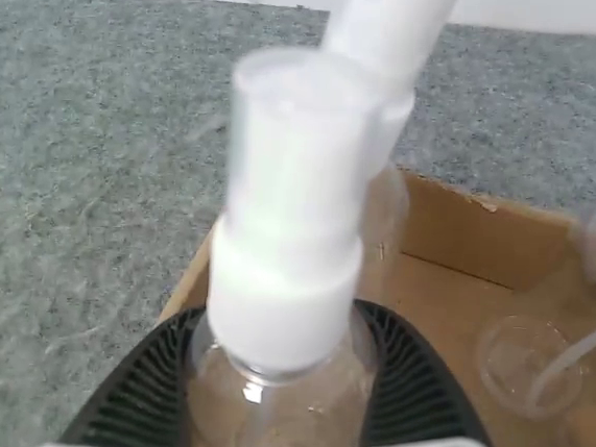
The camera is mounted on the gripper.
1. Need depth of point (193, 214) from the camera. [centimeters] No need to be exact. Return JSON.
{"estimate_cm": 23}
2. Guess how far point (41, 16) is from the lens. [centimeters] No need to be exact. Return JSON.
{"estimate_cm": 31}
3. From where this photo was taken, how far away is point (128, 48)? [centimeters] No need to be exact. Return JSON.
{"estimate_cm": 29}
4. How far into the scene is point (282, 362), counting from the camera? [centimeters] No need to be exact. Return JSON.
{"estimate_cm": 9}
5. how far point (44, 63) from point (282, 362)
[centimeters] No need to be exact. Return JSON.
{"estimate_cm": 27}
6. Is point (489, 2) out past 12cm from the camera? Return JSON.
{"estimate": true}
